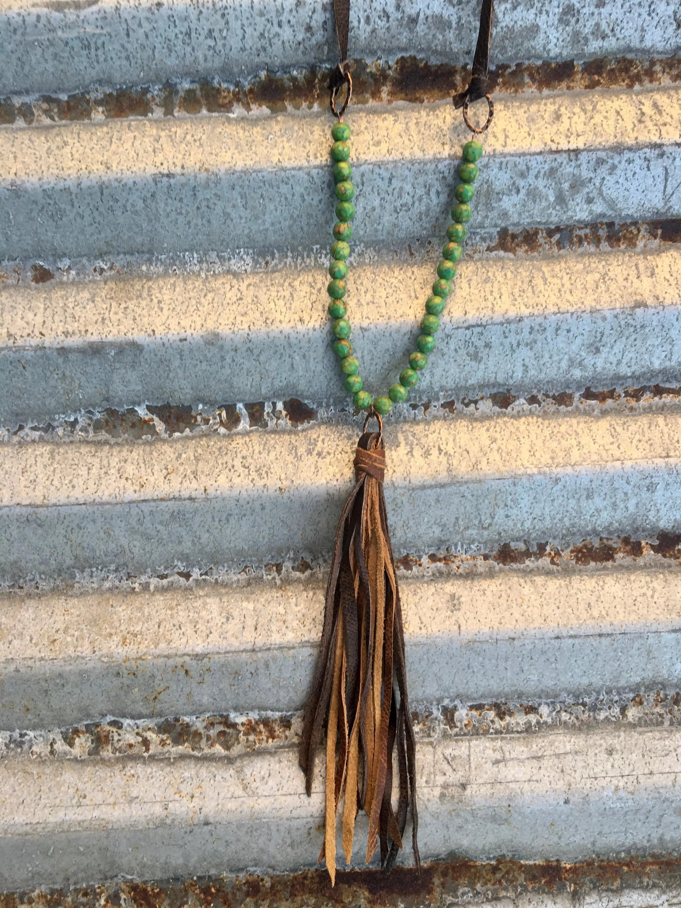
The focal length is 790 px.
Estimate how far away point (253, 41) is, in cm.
28.9
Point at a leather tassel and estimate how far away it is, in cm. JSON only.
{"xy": [361, 678], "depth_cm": 32.4}
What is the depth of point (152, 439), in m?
0.328
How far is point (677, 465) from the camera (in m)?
0.326
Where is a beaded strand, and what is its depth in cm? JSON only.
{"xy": [439, 285], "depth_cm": 30.8}
